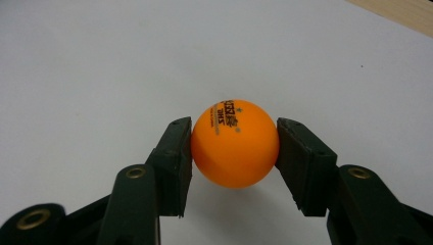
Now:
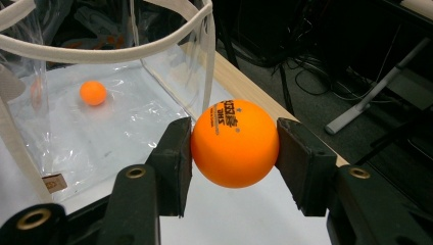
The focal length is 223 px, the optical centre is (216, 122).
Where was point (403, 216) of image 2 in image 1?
on the gripper
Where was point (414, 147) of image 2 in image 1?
out of view
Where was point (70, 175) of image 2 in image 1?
out of view
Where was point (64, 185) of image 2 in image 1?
out of view
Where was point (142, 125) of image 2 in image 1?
out of view
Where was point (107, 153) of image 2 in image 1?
out of view
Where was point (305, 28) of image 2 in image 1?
out of view
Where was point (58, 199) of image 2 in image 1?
out of view
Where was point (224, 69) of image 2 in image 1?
out of view
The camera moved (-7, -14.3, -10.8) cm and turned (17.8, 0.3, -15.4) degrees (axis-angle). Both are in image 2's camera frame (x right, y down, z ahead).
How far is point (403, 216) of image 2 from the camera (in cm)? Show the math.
Same point in image 1: it moves with the camera, so can't triangulate
Depth by eye ≈ 4.9 cm
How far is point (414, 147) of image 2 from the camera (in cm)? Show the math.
Same point in image 1: out of view, so can't triangulate
Depth by eye ≈ 81.3 cm
